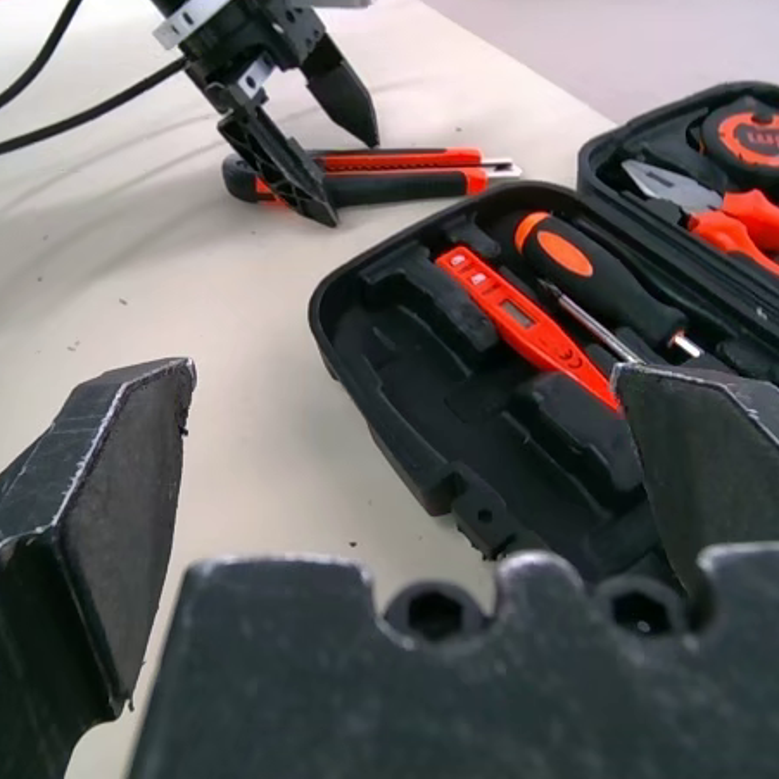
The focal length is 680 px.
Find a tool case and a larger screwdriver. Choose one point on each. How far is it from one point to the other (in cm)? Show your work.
Tool case: pixel (496, 441), depth ≈ 24.4 cm
Larger screwdriver: pixel (558, 251), depth ≈ 28.3 cm
Difference across the image ≈ 8.2 cm
Depth difference = 28.3 − 24.4 = 3.9 cm
Distance = √(difference across the image² + depth difference²) = √(8.2² + 3.9²) = 9.1 cm
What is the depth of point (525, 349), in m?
0.26
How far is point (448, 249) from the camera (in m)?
0.30
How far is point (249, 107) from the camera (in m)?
0.31
